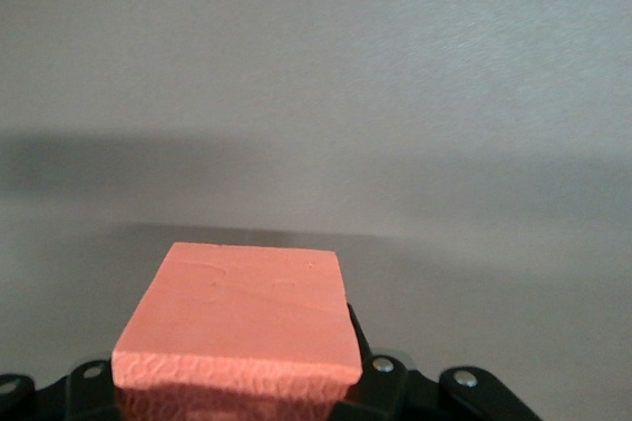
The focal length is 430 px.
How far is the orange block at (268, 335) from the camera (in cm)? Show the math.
Real size ≈ 6.0 cm
Edge pixels: (122, 335), (355, 335)
Apparent size = 355 − 122 = 233 px
Depth = focal length × real size ÷ apparent size = 430 × 6.0 ÷ 233 = 11.1 cm
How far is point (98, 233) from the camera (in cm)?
21.6
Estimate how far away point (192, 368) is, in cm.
10.1
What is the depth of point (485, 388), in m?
0.10
